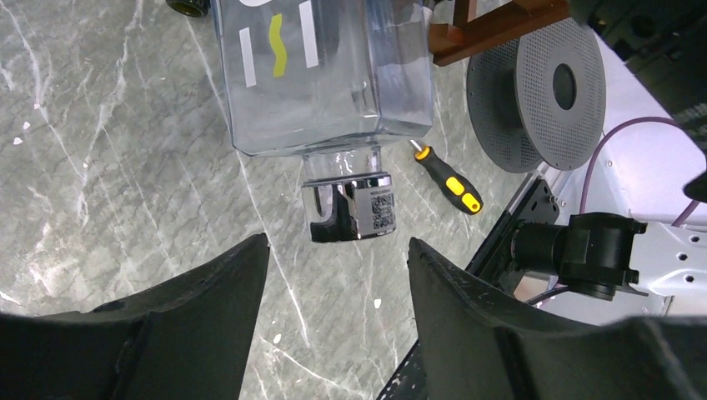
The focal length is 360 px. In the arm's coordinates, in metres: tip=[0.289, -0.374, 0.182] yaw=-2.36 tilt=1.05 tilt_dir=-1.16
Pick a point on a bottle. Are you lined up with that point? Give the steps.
Bottle: at (328, 74)
Where the gripper would land if lowered vertically: (337, 244)
Offset right in the image ≈ -0.026 m
Offset up in the image ≈ 0.052 m
Image right, in the arm's axes = (cos(yaw), sin(yaw)) = (cos(-2.36), sin(-2.36)) = (-0.710, -0.704)
Image up, in the arm's axes = (-sin(yaw), cos(yaw)) = (0.704, -0.710)
Move = offset right × image right + offset up × image up = -0.026 × (-0.710, -0.704) + 0.052 × (0.704, -0.710) = (0.055, -0.019) m
Goal = tip + move = (0.289, -0.374) + (0.055, -0.019) = (0.344, -0.393) m
Distance to move = √(0.055² + (-0.019)²) = 0.058 m
Lined up (within 0.02 m)? 0.058 ≥ 0.02, so no
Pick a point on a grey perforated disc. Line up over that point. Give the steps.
Grey perforated disc: at (563, 129)
Where the gripper would land if lowered vertically: (337, 244)
Offset right in the image ≈ 0.357 m
Offset up in the image ≈ 0.121 m
Image right, in the arm's axes = (cos(yaw), sin(yaw)) = (cos(-2.36), sin(-2.36)) = (-0.710, -0.704)
Image up, in the arm's axes = (-sin(yaw), cos(yaw)) = (0.704, -0.710)
Move = offset right × image right + offset up × image up = 0.357 × (-0.710, -0.704) + 0.121 × (0.704, -0.710) = (-0.168, -0.337) m
Goal = tip + move = (0.289, -0.374) + (-0.168, -0.337) = (0.121, -0.711) m
Distance to move = √((-0.168)² + (-0.337)²) = 0.377 m
Lined up before the move (within 0.02 m)? 0.377 ≥ 0.02, so no
